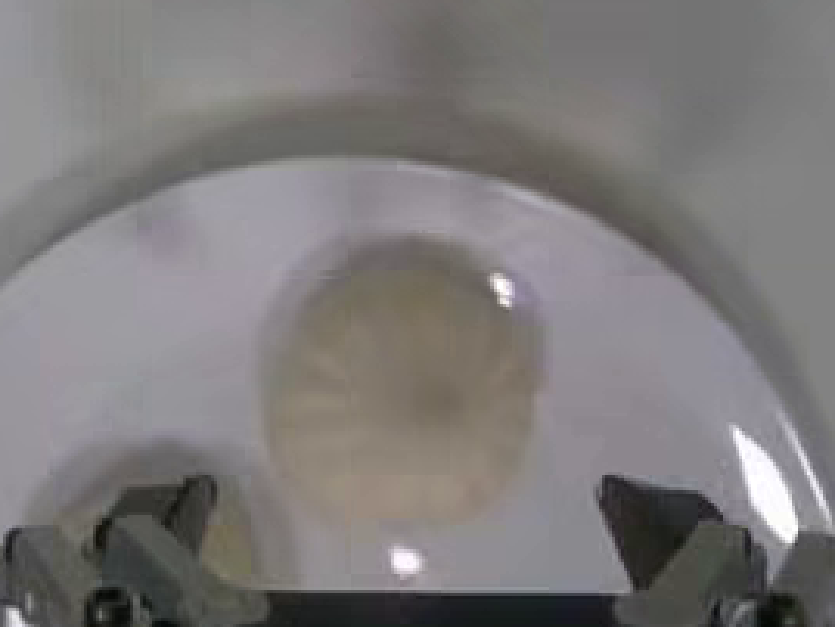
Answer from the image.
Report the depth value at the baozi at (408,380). In this image, the depth of the baozi at (408,380) is roughly 31.1 cm.
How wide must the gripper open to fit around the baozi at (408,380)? The true width of the baozi at (408,380) is 8.6 cm.
